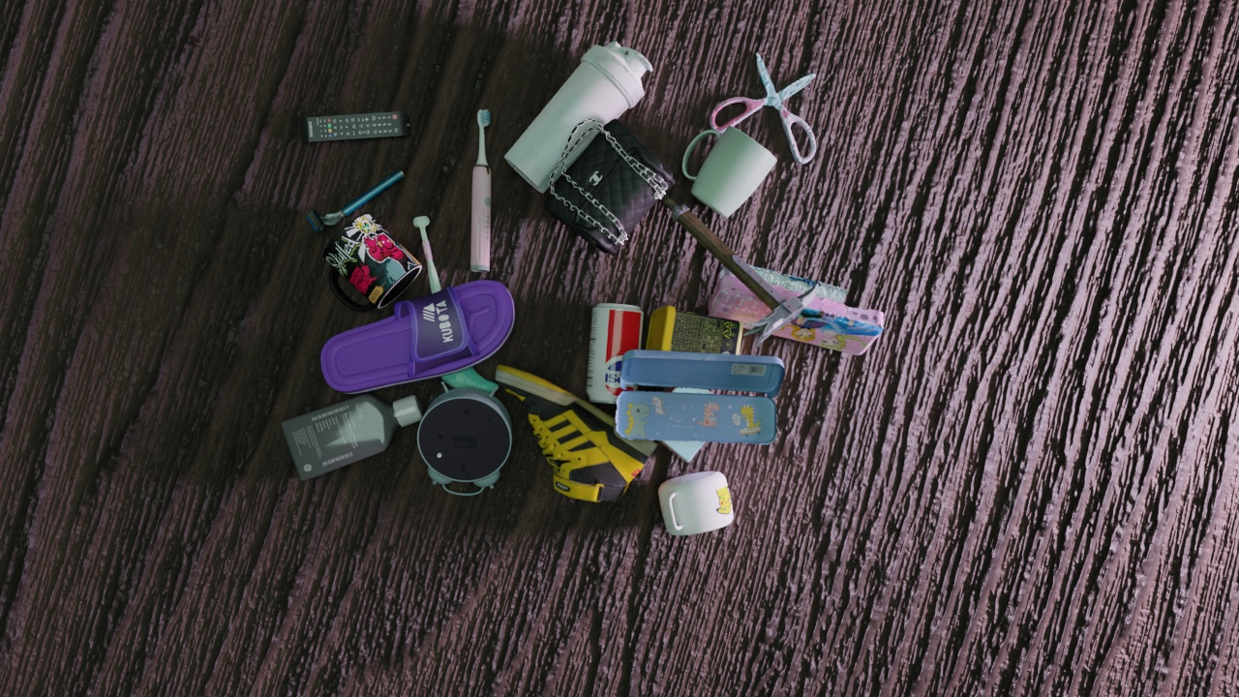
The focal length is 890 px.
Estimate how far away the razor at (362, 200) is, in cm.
120.5
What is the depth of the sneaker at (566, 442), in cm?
118.5
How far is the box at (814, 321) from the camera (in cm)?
122.4
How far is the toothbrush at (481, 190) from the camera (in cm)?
121.3
